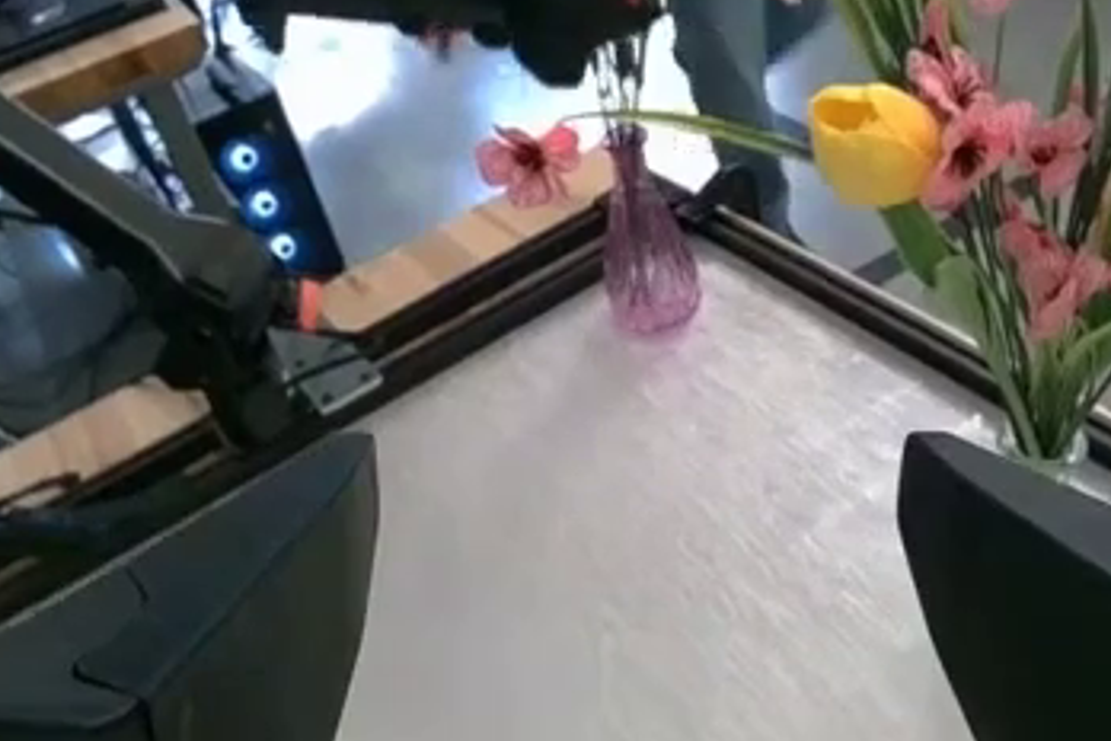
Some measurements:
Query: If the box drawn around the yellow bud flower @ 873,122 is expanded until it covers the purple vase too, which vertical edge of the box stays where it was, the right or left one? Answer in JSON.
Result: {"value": "right"}
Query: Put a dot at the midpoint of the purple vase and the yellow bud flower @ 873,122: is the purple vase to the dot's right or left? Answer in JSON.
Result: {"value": "left"}
